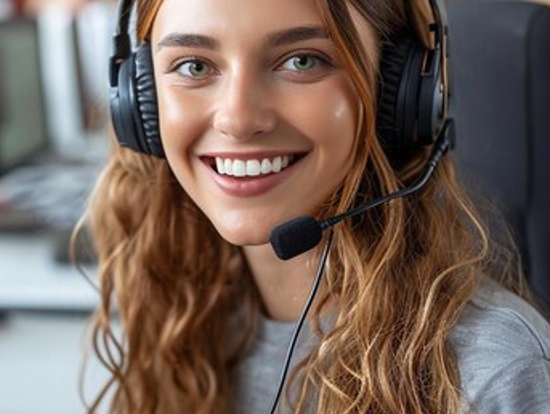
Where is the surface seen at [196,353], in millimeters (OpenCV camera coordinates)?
(-77, 143, 1093)

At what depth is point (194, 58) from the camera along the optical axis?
92 cm

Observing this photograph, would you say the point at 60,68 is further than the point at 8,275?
Yes

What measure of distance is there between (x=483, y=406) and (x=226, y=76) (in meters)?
0.32

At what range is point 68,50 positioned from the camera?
132 inches

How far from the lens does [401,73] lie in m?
0.92

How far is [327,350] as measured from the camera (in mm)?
930

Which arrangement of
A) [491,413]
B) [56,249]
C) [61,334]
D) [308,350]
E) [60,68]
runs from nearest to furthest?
[491,413] < [308,350] < [61,334] < [56,249] < [60,68]

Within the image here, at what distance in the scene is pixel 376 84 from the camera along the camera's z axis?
920mm

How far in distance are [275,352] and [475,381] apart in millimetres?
261

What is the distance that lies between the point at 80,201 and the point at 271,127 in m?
1.64

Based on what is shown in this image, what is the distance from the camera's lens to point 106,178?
1155 millimetres

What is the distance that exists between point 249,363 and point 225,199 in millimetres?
222

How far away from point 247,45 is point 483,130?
0.32 m

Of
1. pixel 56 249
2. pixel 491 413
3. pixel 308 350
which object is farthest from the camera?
pixel 56 249

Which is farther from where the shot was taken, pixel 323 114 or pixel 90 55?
pixel 90 55

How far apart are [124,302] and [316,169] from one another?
33cm

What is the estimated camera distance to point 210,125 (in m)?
0.93

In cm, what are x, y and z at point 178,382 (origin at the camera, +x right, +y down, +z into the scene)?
(-9, 17, 110)

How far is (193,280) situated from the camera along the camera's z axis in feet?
3.70

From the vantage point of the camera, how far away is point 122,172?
3.74 feet

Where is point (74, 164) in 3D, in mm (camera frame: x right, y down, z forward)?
(-569, -121, 3149)

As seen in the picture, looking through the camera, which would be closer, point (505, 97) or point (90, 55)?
point (505, 97)
